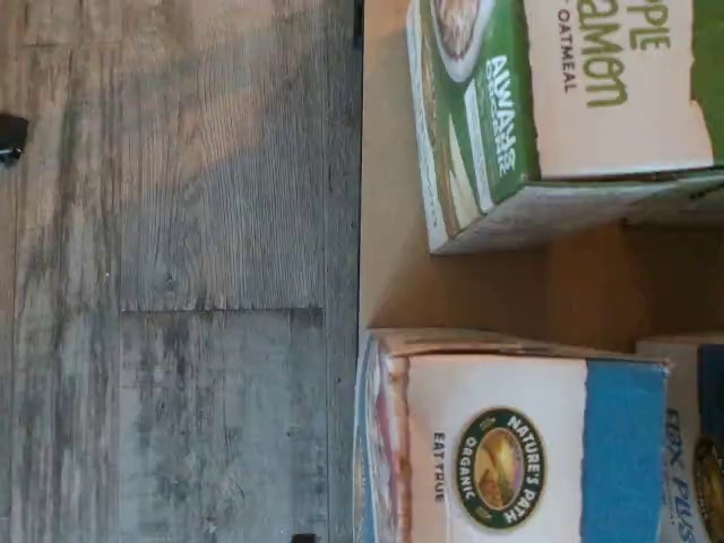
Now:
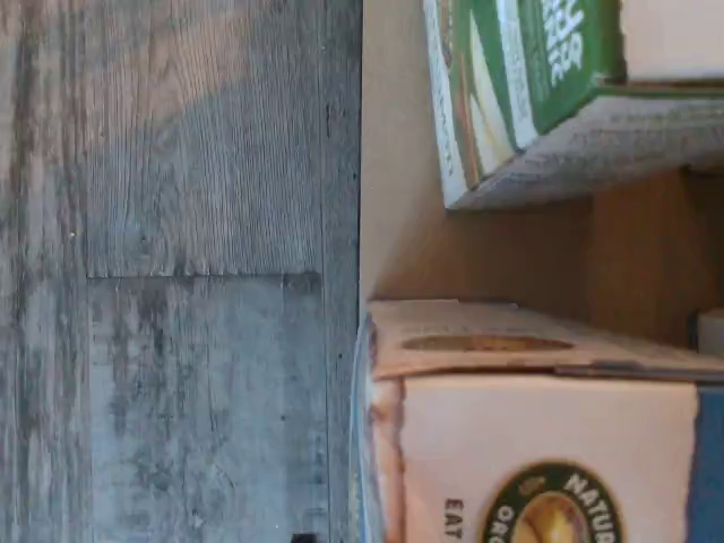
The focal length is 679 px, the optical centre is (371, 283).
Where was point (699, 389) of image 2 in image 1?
[588, 362]
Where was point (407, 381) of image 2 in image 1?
[411, 358]
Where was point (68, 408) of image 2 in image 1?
[99, 427]
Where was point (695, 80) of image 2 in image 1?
[581, 178]
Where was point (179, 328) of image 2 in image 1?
[199, 356]
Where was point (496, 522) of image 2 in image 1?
[465, 447]
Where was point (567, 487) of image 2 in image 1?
[509, 424]
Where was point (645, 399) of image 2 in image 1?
[555, 369]
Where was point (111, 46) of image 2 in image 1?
[145, 115]
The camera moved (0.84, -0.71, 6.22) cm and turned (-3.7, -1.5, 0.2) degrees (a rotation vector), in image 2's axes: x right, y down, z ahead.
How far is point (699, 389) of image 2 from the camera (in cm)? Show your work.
In image 1: (588, 362)
Lens distortion: small
Without the rotation = (588, 362) rotated by (3.7, 1.5, -0.2) degrees = (607, 318)
Disparity in x = 607 − 699 = -92 px
Pixels from centre = 607 − 371 = 236 px
Depth = (focal length × move right − pixels from centre × move ahead) / disparity = (679 × 0.84 − 236 × 6.22) / (-92) = (570.36 − 1467.92) / (-92) = -897.56 / (-92) = 9.8 cm
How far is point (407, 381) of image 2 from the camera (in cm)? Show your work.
In image 1: (411, 358)
Lens distortion: small
Without the rotation = (411, 358) rotated by (3.7, 1.5, -0.2) degrees = (429, 314)
Disparity in y = 314 − 381 = -67 px
Pixels from centre = 314 − 283 = 31 px
Depth = (focal length × move down − pixels from centre × move ahead) / disparity = (679 × (-0.71) − 31 × 6.22) / (-67) = (-482.09 − 192.82) / (-67) = -674.91 / (-67) = 10.1 cm
